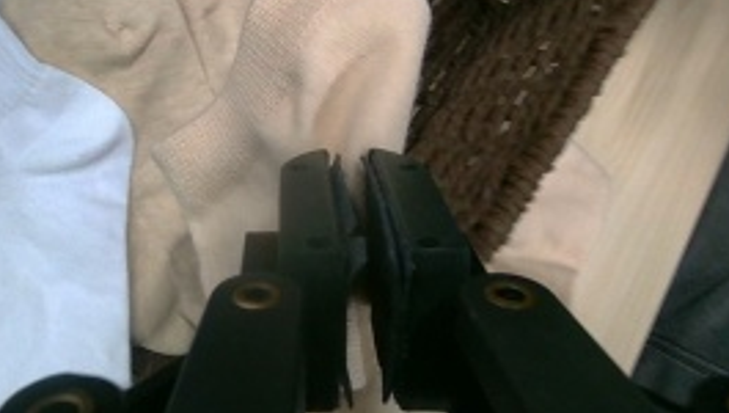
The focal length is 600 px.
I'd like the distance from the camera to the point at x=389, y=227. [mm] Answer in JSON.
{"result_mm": 90}

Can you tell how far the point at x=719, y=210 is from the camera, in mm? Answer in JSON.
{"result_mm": 456}

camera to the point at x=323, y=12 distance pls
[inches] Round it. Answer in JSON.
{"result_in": 5}

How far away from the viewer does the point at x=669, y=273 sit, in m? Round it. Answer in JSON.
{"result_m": 0.35}

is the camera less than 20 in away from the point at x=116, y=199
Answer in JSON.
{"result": true}

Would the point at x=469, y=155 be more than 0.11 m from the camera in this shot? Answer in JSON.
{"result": true}

